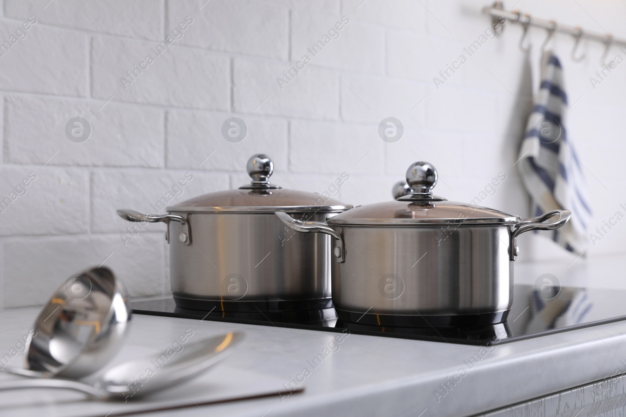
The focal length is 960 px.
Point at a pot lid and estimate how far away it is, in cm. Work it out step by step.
Location: (421, 207)
Edges: (327, 220), (518, 216)
Span in the image = √((518 − 327)² + (220 − 216)²) = 191 px
True span ≈ 20.4 cm
Distance = focal length × true span / span in the image = 960 × 20.4 / 191 = 102.5 cm
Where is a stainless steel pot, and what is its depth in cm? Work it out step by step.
Location: (424, 257)
Edges: (283, 222), (569, 217)
Span in the image = √((569 − 283)² + (222 − 217)²) = 286 px
True span ≈ 29.8 cm
Distance = focal length × true span / span in the image = 960 × 29.8 / 286 = 100.0 cm
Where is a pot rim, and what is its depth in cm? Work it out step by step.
Location: (425, 221)
Edges: (326, 221), (519, 221)
Span in the image = 519 − 326 = 193 px
True span ≈ 20.1 cm
Distance = focal length × true span / span in the image = 960 × 20.1 / 193 = 100.0 cm
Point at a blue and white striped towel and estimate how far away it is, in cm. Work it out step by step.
Location: (554, 160)
Edges: (543, 55), (569, 250)
Span in the image = √((569 − 543)² + (250 − 55)²) = 197 px
True span ≈ 39.7 cm
Distance = focal length × true span / span in the image = 960 × 39.7 / 197 = 193.5 cm
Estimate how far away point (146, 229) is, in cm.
136.8
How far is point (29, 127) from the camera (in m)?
1.234
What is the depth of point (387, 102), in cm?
170.7
